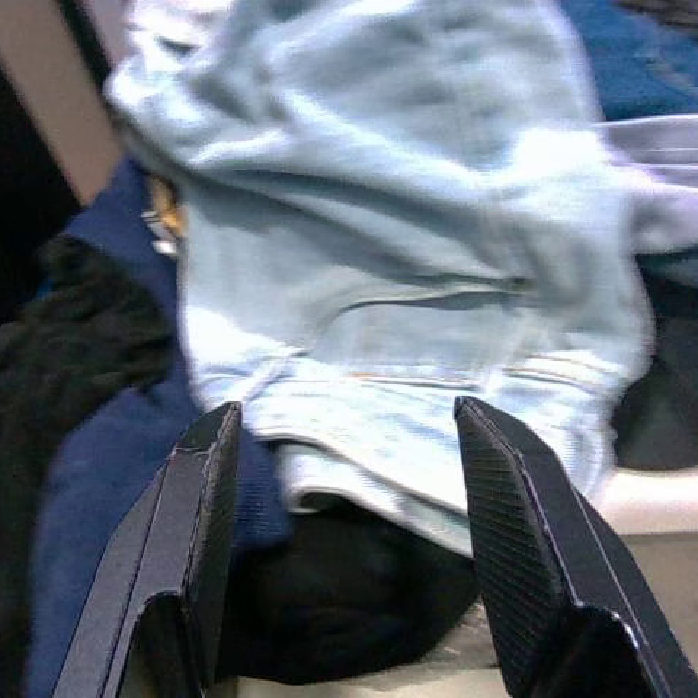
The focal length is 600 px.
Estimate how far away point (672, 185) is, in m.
0.185
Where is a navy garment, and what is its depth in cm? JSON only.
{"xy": [105, 461], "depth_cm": 19.1}
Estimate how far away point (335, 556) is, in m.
0.188
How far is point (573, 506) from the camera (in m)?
0.076
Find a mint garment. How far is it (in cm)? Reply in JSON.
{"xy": [396, 178], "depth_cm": 20.7}
